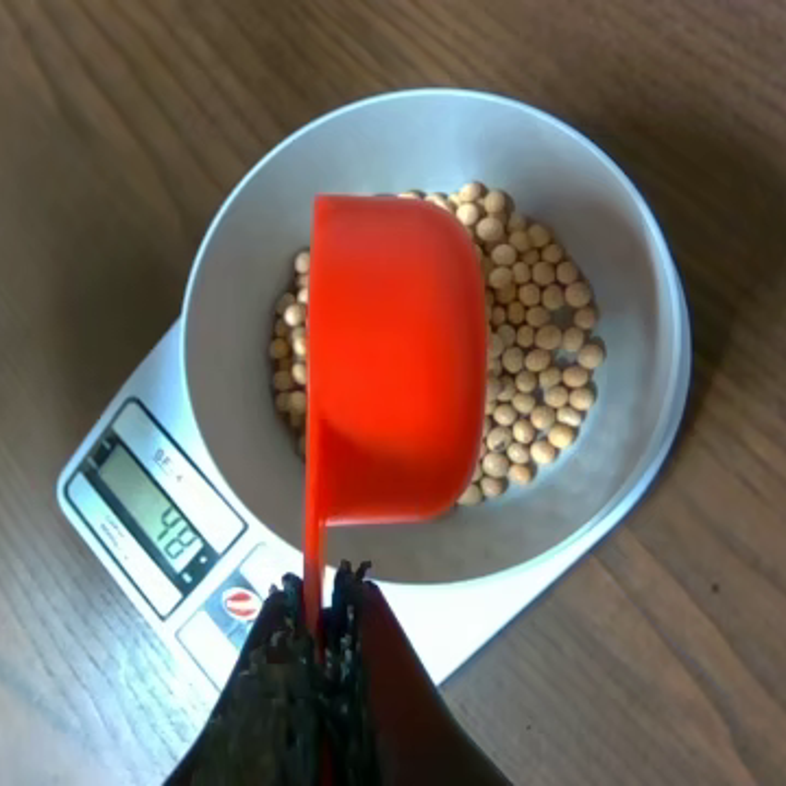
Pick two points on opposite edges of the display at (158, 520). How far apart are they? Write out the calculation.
Physical size ≈ 5.1 cm
Endpoints: (107, 458), (190, 559)
Size in pixels = sqrt((190 - 107)^2 + (559 - 458)^2) = 131 px
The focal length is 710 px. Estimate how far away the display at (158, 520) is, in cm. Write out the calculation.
Distance = focal length * physical size / size in pixels = 710 * 5.1 / 131 = 27.6 cm
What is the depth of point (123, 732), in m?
0.29
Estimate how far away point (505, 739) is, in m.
0.24
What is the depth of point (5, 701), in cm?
30.9
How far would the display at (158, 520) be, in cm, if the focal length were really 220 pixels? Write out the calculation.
Distance = focal length * physical size / size in pixels = 220 * 5.1 / 131 = 8.6 cm
